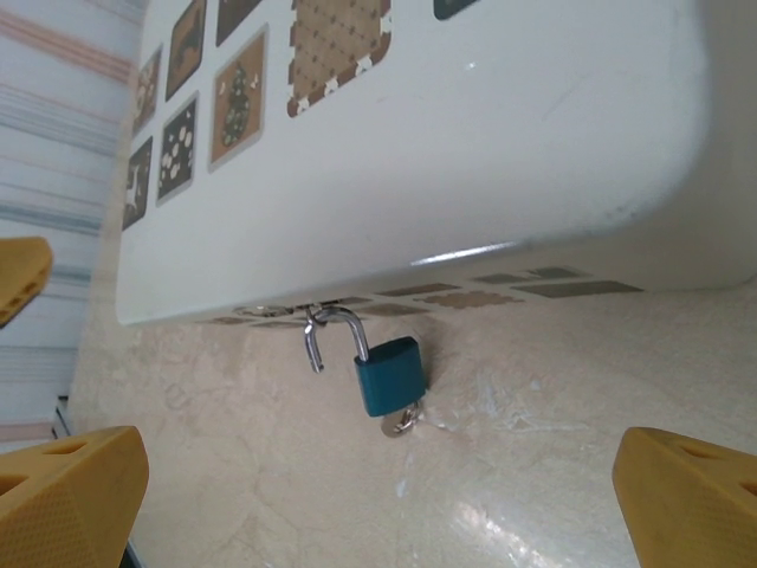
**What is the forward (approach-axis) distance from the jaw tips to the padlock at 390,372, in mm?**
69 mm

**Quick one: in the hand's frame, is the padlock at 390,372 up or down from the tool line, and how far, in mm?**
down: 34 mm

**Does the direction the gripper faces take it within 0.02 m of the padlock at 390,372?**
nope

